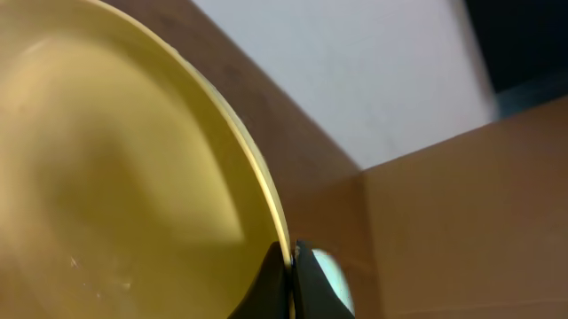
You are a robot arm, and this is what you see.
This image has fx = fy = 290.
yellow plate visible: Yes.
